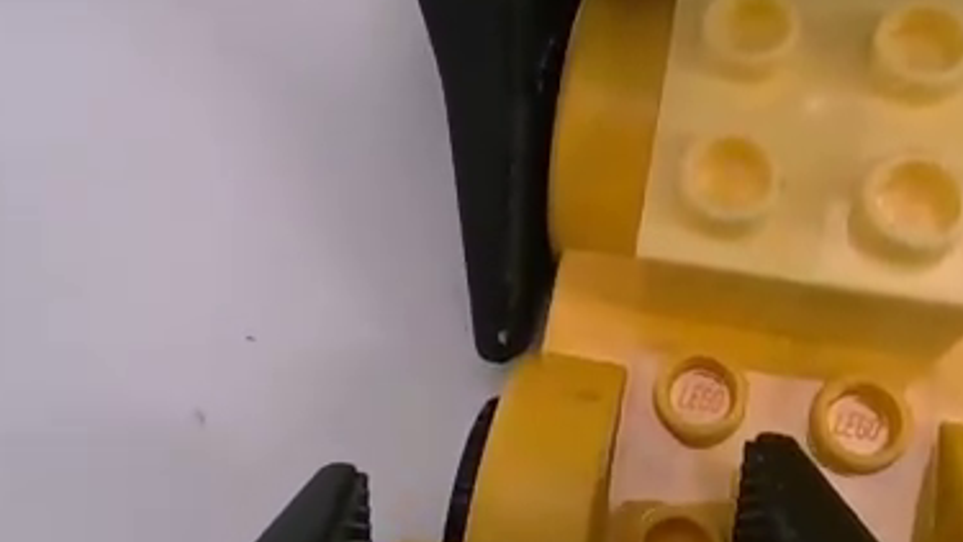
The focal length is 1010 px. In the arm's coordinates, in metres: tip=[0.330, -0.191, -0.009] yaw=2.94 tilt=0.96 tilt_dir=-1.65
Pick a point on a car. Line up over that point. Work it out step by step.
Car: pixel (823, 111)
Going straight down, the gripper lands at: (525, 512)
Error right in the image ≈ 0.032 m
Error up in the image ≈ 0.034 m
Image right, in the arm's axes = (cos(yaw), sin(yaw)) = (cos(2.94), sin(2.94)) = (-0.980, 0.200)
Image up, in the arm's axes = (-sin(yaw), cos(yaw)) = (-0.200, -0.980)
Move = error right · image right + error up · image up = 0.032 · (-0.980, 0.200) + 0.034 · (-0.200, -0.980) = (-0.038, -0.027) m
New position = tip + move = (0.330, -0.191) + (-0.038, -0.027) = (0.292, -0.218) m
Length of the move = √((-0.038)² + (-0.027)²) = 0.047 m
Lined up before the move (within 0.02 m)? 0.047 ≥ 0.02, so no
